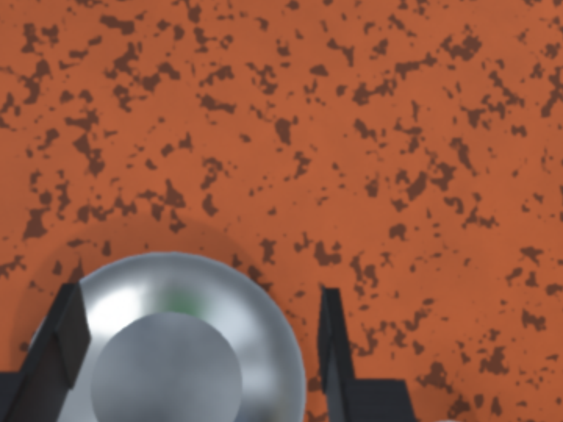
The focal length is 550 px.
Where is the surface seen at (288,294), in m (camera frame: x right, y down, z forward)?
(0.004, 0.046, 0.299)

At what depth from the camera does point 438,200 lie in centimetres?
32.0

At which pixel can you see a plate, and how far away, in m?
(175,397), 0.279 m

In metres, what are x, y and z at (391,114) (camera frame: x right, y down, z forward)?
(0.062, -0.055, 0.321)

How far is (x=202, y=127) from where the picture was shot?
30.2 centimetres

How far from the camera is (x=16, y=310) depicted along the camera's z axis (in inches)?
10.80

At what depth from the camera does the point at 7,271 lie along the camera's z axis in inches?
10.85

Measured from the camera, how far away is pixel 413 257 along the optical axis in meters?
0.314

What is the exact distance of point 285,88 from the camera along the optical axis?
0.312m

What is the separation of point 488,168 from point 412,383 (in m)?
0.132

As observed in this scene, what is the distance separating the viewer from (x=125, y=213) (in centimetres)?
28.9

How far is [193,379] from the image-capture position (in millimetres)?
282
